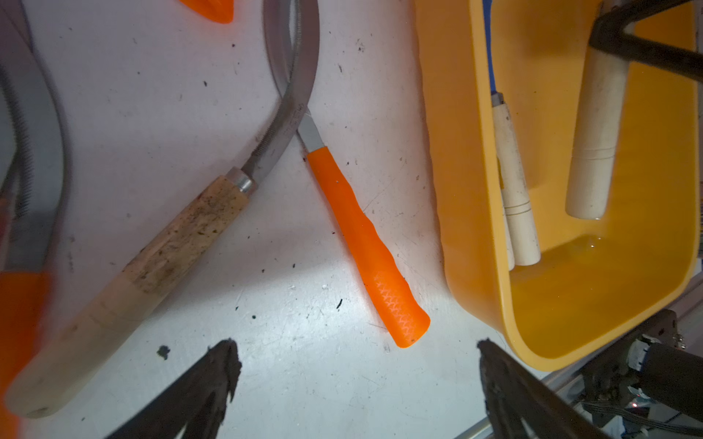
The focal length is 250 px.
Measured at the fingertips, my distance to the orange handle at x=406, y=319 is 8.7 cm.
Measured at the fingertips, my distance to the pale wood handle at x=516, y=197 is 17.8 cm.
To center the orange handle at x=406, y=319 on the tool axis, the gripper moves 3.8 cm right and 5.0 cm down.
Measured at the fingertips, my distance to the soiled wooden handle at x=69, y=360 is 12.9 cm.
